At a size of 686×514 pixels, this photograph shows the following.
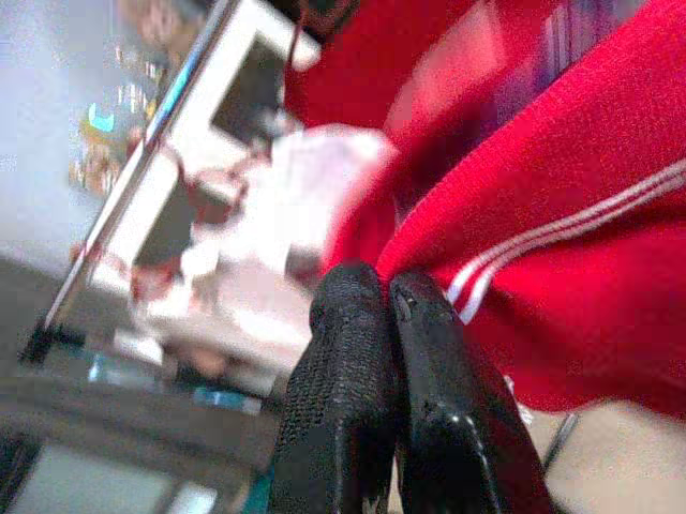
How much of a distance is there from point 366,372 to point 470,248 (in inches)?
1.67

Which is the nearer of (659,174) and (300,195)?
(659,174)

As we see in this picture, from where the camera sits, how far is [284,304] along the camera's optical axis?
1.709 feet

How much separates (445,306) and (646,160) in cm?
4.3

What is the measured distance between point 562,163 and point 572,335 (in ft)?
0.166

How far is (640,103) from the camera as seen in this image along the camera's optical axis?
68 millimetres

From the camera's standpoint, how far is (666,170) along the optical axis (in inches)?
2.93

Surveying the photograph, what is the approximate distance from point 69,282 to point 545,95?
21.18 inches

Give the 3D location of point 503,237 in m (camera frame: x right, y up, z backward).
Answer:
(0.032, 0.005, -0.090)

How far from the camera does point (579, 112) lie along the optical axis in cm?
7.0

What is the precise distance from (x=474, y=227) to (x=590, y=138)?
25 millimetres

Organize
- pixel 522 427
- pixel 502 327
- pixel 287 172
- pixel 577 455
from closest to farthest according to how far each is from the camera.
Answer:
pixel 522 427, pixel 502 327, pixel 287 172, pixel 577 455

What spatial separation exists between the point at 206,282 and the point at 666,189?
46.2 cm

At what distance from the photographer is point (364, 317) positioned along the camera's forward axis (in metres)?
0.072

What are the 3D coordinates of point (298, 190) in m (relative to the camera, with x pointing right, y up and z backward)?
(-0.056, 0.080, -0.501)

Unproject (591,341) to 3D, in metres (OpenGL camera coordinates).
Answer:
(0.060, -0.020, -0.106)

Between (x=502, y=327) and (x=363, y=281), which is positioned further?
(x=502, y=327)

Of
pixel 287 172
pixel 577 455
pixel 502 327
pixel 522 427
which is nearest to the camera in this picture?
pixel 522 427

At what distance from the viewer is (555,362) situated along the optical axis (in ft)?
0.378

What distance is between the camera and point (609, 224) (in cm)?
9.0

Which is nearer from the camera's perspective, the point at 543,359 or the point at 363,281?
the point at 363,281

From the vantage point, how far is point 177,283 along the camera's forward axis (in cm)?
52.3

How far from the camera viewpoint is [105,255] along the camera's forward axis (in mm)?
502
